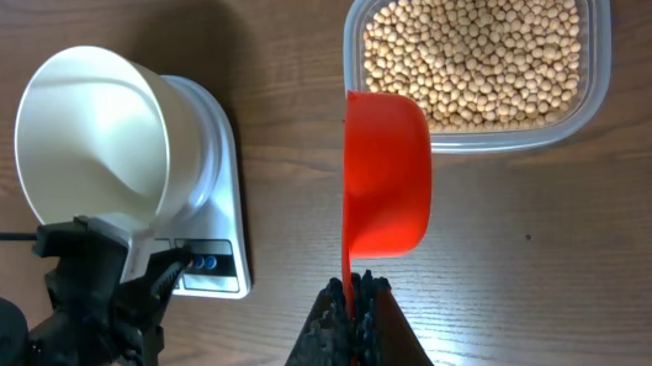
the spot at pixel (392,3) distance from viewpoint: 10.7 in.
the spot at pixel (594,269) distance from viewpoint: 11.6 in.
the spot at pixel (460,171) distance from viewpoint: 12.7 in.
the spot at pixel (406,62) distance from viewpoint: 10.9 in.
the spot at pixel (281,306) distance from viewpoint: 15.6 in.
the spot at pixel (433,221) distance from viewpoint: 13.2 in.
